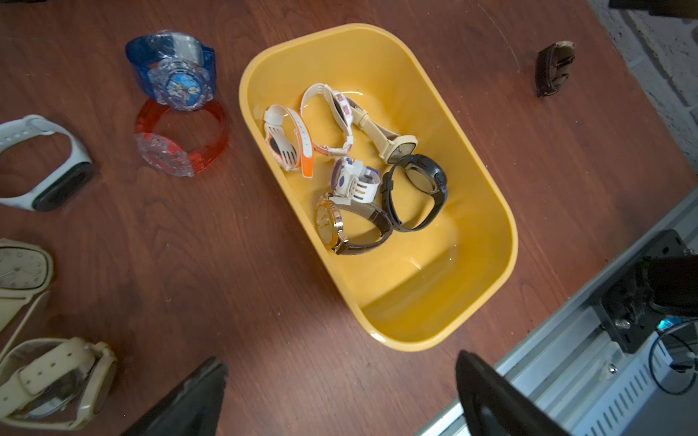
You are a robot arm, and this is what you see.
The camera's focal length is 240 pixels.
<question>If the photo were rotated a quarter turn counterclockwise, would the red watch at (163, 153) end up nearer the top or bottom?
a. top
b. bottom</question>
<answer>b</answer>
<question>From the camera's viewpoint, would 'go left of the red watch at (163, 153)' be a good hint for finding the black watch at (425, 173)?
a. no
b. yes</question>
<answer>a</answer>
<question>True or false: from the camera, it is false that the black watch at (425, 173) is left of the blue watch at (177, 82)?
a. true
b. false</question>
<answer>a</answer>
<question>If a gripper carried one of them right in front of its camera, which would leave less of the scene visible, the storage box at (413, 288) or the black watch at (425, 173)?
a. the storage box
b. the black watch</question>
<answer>a</answer>
